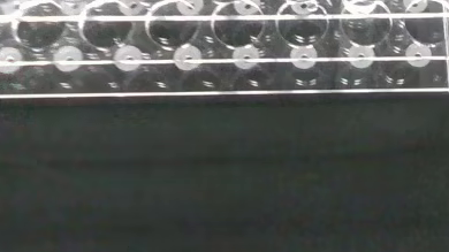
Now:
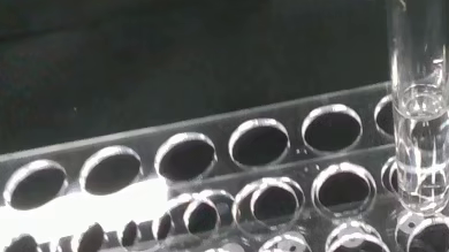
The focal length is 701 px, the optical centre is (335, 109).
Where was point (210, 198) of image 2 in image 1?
out of view
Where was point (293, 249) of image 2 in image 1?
out of view
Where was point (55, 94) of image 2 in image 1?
out of view
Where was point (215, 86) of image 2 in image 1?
out of view
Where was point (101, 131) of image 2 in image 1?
out of view
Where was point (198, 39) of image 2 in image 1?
out of view
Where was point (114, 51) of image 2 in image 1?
out of view
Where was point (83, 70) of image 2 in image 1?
out of view
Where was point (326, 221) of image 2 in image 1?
out of view
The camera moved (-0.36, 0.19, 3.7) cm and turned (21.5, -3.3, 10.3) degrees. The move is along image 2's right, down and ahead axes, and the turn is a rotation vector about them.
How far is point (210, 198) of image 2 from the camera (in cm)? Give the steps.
Same point in image 1: out of view, so can't triangulate
Depth ≈ 22.5 cm
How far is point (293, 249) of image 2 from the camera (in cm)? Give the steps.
Same point in image 1: out of view, so can't triangulate
Depth ≈ 21.8 cm
